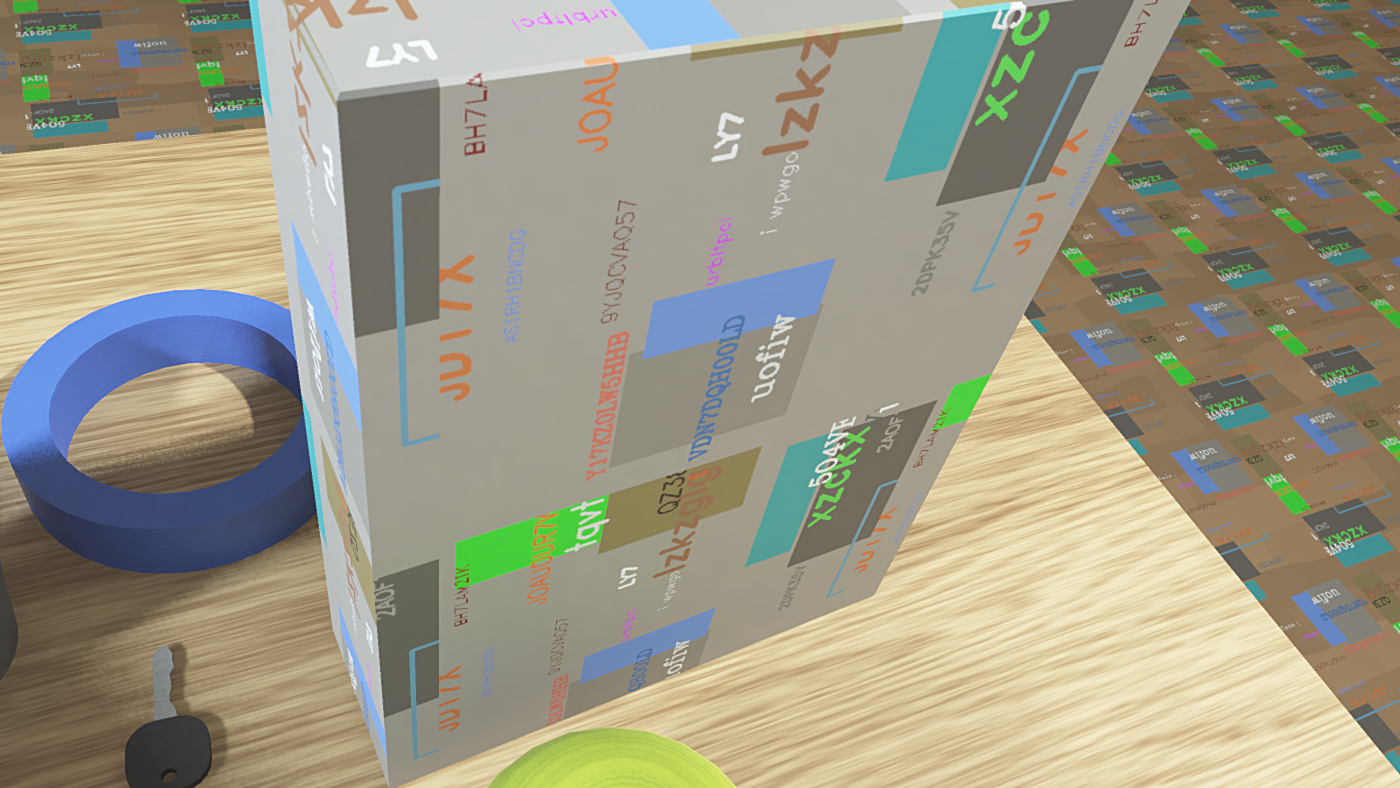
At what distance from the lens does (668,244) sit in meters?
0.20

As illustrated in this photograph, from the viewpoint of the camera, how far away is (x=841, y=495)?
1.041 feet

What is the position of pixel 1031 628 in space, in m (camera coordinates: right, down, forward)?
(0.114, 0.081, 0.392)

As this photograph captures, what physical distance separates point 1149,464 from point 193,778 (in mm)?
1248

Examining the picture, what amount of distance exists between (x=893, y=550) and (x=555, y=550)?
0.462 feet

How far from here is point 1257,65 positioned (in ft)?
6.87

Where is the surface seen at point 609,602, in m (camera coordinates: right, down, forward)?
(-0.024, 0.055, 0.297)

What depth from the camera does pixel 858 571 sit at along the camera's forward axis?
0.36 meters

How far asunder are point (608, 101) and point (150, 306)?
277 millimetres

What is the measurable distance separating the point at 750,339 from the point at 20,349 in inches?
11.60

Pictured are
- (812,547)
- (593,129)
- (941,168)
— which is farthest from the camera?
(812,547)

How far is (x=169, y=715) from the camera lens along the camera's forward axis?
319mm

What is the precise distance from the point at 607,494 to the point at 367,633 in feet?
0.23

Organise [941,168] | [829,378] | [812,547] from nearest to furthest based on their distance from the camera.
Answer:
[941,168] → [829,378] → [812,547]

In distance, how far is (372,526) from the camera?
0.22 m

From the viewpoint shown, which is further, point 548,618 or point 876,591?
point 876,591

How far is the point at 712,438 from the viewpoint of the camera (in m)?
0.26

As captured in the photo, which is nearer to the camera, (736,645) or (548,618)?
(548,618)

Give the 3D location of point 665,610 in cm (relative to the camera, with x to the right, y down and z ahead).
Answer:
(-1.0, 6.1, 31.7)

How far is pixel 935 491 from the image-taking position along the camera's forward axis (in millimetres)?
426

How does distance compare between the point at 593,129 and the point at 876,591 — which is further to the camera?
the point at 876,591

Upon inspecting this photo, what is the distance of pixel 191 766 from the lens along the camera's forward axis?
0.31 metres

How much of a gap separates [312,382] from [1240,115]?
6.722ft
